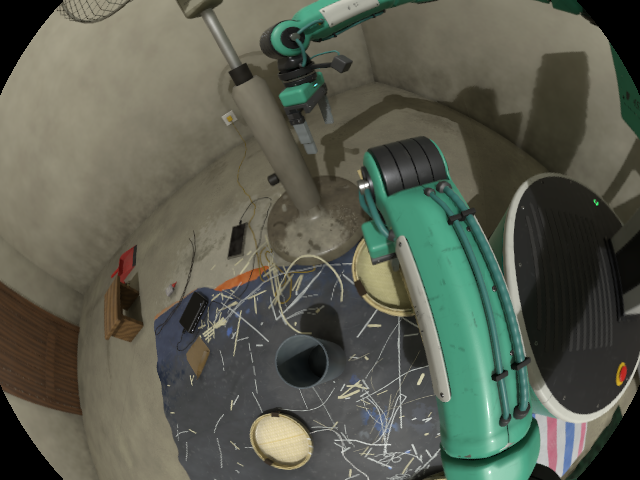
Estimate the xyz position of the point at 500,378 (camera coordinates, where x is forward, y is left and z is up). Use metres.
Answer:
(0.070, -0.102, -0.079)

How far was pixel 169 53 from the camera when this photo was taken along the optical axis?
0.667 m

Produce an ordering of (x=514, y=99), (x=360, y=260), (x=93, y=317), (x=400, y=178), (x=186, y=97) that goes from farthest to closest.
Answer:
(x=93, y=317)
(x=186, y=97)
(x=514, y=99)
(x=360, y=260)
(x=400, y=178)

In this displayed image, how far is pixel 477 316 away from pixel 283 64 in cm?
41.0

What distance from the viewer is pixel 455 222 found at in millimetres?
121

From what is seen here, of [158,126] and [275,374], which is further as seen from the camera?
[158,126]

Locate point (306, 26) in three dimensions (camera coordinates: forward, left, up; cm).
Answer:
(20.2, 2.0, 32.2)

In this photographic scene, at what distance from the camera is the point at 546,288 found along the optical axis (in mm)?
198

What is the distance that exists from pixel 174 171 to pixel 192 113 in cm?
45.2

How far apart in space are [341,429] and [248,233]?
2.523ft

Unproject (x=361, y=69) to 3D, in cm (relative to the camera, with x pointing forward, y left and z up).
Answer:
(127.3, -32.9, 135.0)

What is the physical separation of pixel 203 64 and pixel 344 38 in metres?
0.991

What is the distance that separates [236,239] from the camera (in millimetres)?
828

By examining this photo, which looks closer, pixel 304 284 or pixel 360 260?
pixel 360 260

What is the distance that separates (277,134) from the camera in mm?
447

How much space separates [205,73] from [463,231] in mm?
1515

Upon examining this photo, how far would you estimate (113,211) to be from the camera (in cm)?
112.4

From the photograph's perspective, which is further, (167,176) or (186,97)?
(167,176)

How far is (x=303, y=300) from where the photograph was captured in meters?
0.619

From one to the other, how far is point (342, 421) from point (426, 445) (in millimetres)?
237

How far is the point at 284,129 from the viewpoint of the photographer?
45.4 cm

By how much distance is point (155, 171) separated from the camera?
1.159 m

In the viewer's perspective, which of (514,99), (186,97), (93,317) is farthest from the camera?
(93,317)
